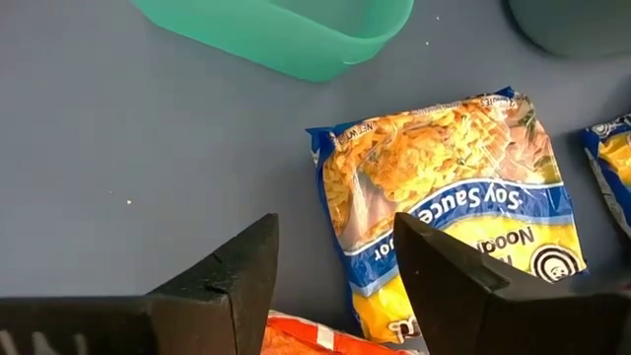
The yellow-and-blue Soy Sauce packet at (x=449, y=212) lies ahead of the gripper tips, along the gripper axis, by 3.7 cm.
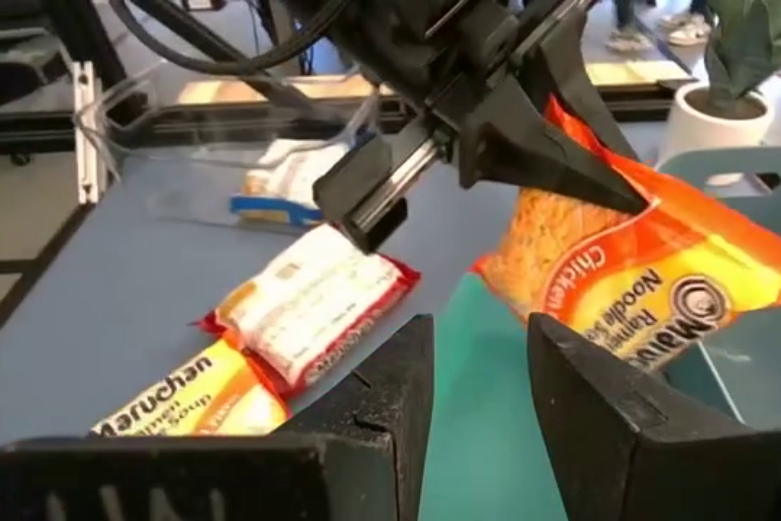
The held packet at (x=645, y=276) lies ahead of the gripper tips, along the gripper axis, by 8.5 cm.
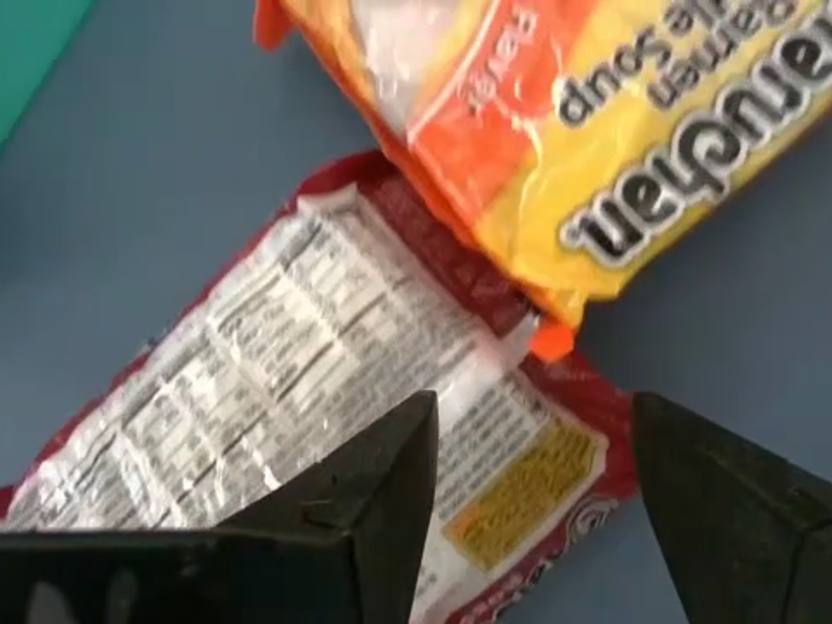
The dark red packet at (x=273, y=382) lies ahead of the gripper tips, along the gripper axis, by 1.3 cm.
